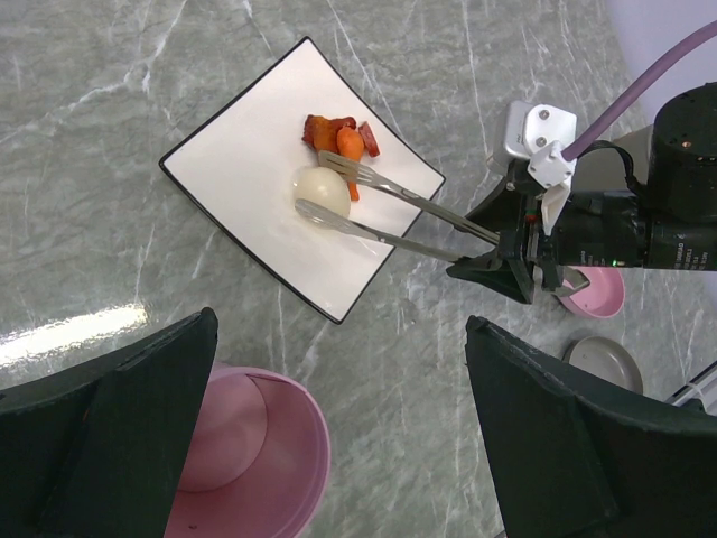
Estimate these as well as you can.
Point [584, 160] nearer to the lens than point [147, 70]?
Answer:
No
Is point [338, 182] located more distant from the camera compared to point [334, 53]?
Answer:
No
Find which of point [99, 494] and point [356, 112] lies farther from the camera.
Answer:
Point [356, 112]
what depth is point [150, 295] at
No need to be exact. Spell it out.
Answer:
Three hundred seventy-one millimetres
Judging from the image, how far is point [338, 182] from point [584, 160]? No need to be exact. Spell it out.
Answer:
Three hundred seventy millimetres
